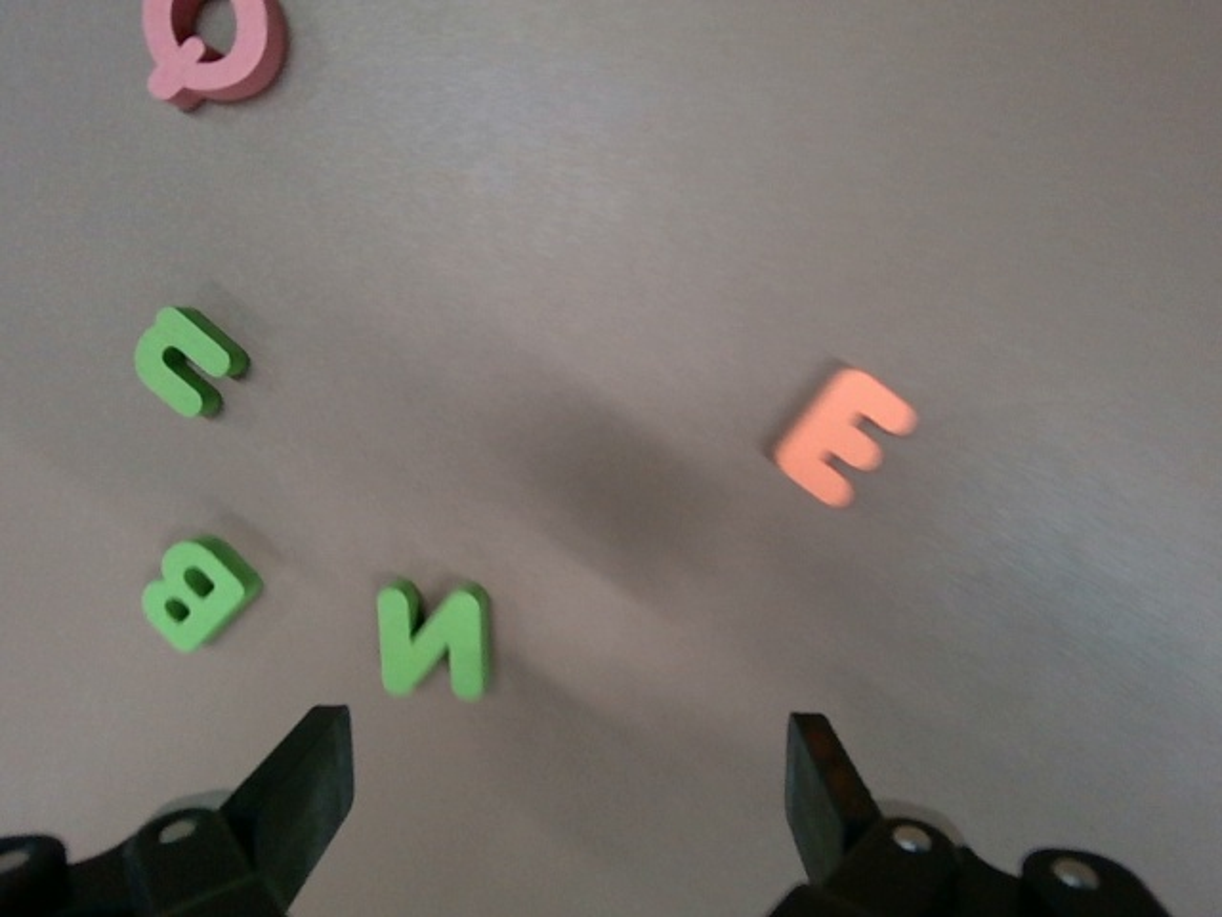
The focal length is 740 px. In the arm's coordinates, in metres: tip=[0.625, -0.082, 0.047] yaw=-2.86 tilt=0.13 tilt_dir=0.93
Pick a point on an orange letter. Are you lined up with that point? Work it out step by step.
Orange letter: pixel (825, 430)
Where the gripper would land: (599, 655)
Offset right in the picture ≈ 0.060 m
Offset up in the picture ≈ 0.065 m
Picture right, in the arm's axes = (cos(yaw), sin(yaw)) = (cos(-2.86), sin(-2.86)) = (-0.961, -0.278)
Picture up, in the arm's axes = (-sin(yaw), cos(yaw)) = (0.278, -0.961)
Move = offset right × picture right + offset up × picture up = 0.060 × (-0.961, -0.278) + 0.065 × (0.278, -0.961) = (-0.040, -0.079) m
Target = tip + move = (0.625, -0.082) + (-0.040, -0.079) = (0.585, -0.161) m
Distance to move = √((-0.040)² + (-0.079)²) = 0.089 m
Lined up (within 0.02 m)? 0.089 ≥ 0.02, so no
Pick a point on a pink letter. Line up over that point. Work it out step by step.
Pink letter: pixel (193, 71)
Where the gripper would land: (599, 655)
Offset right in the picture ≈ -0.098 m
Offset up in the picture ≈ 0.158 m
Picture right, in the arm's axes = (cos(yaw), sin(yaw)) = (cos(-2.86), sin(-2.86)) = (-0.961, -0.278)
Picture up, in the arm's axes = (-sin(yaw), cos(yaw)) = (0.278, -0.961)
Move = offset right × picture right + offset up × picture up = -0.098 × (-0.961, -0.278) + 0.158 × (0.278, -0.961) = (0.138, -0.125) m
Target = tip + move = (0.625, -0.082) + (0.138, -0.125) = (0.763, -0.207) m
Distance to move = √(0.138² + (-0.125)²) = 0.186 m
Already lined up (within 0.02 m)? 0.186 ≥ 0.02, so no
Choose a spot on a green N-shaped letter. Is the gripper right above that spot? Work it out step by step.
Green N-shaped letter: pixel (455, 629)
Where the gripper would land: (599, 655)
Offset right in the picture ≈ -0.040 m
Offset up in the picture ≈ 0.010 m
Picture right, in the arm's axes = (cos(yaw), sin(yaw)) = (cos(-2.86), sin(-2.86)) = (-0.961, -0.278)
Picture up, in the arm's axes = (-sin(yaw), cos(yaw)) = (0.278, -0.961)
Move = offset right × picture right + offset up × picture up = -0.040 × (-0.961, -0.278) + 0.010 × (0.278, -0.961) = (0.041, 0.002) m
Target = tip + move = (0.625, -0.082) + (0.041, 0.002) = (0.666, -0.080) m
Distance to move = √(0.041² + 0.002²) = 0.041 m
Lined up (within 0.02 m)? 0.041 ≥ 0.02, so no
